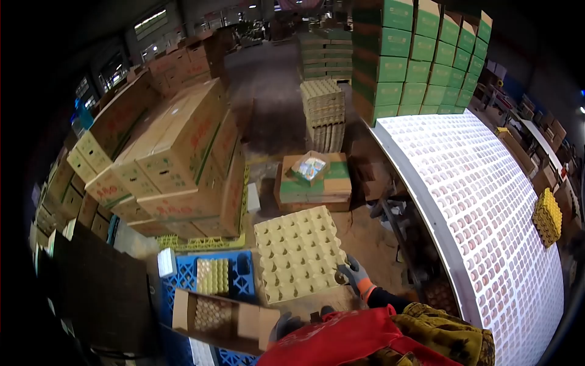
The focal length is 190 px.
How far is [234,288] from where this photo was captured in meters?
1.222

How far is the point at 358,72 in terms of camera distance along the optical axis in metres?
1.007

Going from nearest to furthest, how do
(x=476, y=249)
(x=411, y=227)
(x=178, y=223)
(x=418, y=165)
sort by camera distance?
1. (x=476, y=249)
2. (x=418, y=165)
3. (x=178, y=223)
4. (x=411, y=227)

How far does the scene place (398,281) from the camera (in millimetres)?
1315

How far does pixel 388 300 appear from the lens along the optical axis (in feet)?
4.273

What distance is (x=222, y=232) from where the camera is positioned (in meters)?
1.406

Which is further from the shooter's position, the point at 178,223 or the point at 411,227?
the point at 411,227

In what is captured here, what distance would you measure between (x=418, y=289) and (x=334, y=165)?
112.1cm

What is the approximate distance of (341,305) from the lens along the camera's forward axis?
1.218 m

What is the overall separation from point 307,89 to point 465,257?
157.1 cm

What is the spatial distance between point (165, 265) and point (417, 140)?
2272 millimetres

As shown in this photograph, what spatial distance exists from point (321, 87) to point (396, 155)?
2.893 ft

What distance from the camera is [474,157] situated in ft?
3.044

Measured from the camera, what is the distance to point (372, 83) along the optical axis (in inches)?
36.16

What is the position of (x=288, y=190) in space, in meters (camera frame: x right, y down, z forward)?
(-0.163, 0.021, 1.352)

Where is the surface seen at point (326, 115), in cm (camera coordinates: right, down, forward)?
(12.5, -60.7, 149.0)

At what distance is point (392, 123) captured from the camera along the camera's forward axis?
1094mm

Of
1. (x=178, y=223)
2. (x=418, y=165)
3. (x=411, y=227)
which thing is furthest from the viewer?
(x=411, y=227)

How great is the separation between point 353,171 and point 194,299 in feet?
5.717

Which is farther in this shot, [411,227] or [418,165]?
[411,227]

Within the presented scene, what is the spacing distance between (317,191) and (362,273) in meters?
0.882

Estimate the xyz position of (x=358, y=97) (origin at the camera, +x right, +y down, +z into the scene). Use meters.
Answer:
(0.321, -0.620, 1.151)
